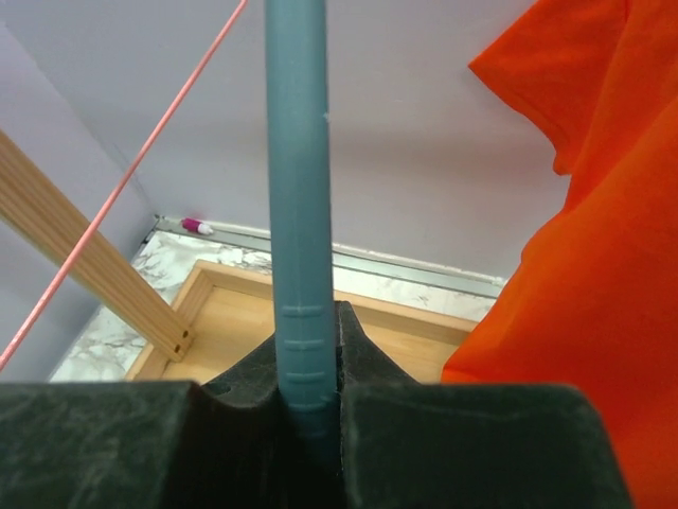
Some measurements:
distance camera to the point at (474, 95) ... 40.1 cm
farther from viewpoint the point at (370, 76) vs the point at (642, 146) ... the point at (370, 76)
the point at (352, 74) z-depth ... 42.6 cm
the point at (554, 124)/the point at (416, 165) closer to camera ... the point at (554, 124)
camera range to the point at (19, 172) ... 32.8 cm
